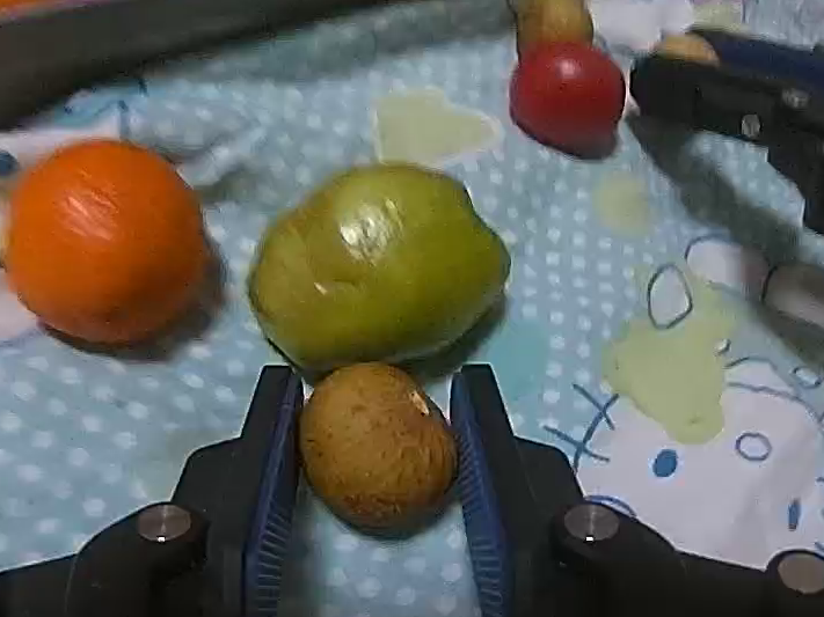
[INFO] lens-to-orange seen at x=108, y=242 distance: 5 in
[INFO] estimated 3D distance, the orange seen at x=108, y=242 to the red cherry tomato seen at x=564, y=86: 4 in
